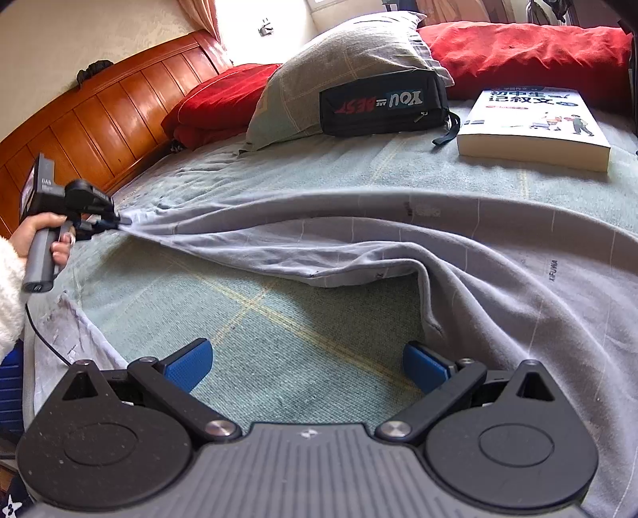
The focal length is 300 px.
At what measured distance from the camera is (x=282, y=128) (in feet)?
1.724

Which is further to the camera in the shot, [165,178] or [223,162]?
[165,178]

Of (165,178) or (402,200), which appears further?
(165,178)

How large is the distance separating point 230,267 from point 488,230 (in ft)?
0.703

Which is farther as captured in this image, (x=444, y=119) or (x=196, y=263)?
(x=444, y=119)

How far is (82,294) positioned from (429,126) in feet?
1.929

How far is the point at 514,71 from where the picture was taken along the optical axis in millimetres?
332

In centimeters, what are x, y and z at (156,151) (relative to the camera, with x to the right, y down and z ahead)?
(-67.9, -54.3, 110.5)

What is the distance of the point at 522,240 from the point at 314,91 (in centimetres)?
45.0

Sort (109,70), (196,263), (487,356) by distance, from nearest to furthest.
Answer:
1. (487,356)
2. (196,263)
3. (109,70)

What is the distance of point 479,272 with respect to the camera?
15.4cm

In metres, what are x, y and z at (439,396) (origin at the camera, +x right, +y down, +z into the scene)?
(0.034, 0.033, 0.069)

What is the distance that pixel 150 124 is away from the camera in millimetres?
1058

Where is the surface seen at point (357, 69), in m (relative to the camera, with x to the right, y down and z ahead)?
(0.078, -0.341, 0.406)

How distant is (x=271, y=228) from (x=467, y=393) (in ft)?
0.770

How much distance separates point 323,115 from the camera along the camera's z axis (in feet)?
1.445

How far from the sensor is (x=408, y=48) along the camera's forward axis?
380 mm

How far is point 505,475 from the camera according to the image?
37 millimetres

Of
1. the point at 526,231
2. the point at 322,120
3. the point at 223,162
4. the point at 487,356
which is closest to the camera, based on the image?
the point at 487,356

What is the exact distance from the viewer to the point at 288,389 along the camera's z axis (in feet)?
0.499

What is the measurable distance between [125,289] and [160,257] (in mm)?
63

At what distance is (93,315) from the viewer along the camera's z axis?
306 mm

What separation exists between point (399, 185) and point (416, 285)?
0.469ft
